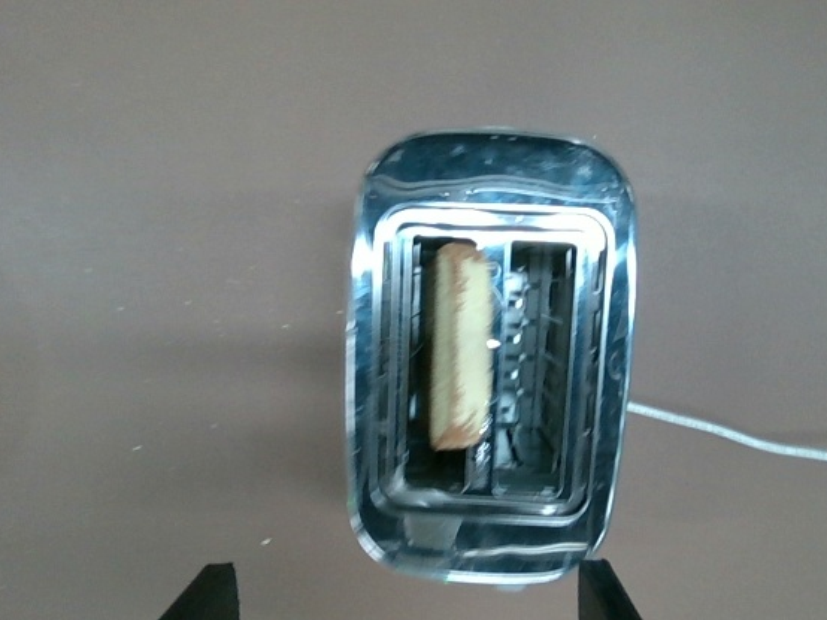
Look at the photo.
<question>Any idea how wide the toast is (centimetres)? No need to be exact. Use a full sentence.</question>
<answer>Edge to edge, the toast spans 3 cm.</answer>
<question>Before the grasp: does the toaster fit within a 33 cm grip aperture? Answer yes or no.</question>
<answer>Yes.</answer>
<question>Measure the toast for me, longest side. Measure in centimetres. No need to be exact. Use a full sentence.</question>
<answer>Measured end to end, the toast is approximately 11 cm.</answer>
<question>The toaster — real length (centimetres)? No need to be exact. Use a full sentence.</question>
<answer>Judging from the image, the toaster is about 25 cm long.</answer>
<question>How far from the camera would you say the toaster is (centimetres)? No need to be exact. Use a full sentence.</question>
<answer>In this image, the depth of the toaster is roughly 30 cm.</answer>
